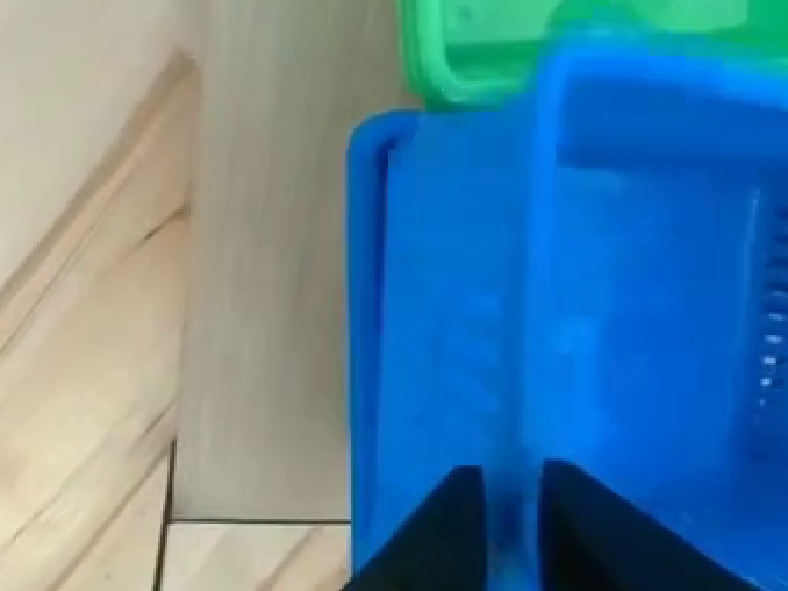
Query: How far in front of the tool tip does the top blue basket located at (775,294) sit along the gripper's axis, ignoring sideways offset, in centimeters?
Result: Still 12.8 centimeters.
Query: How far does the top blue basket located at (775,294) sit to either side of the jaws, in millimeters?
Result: My estimate is 95 millimeters right.
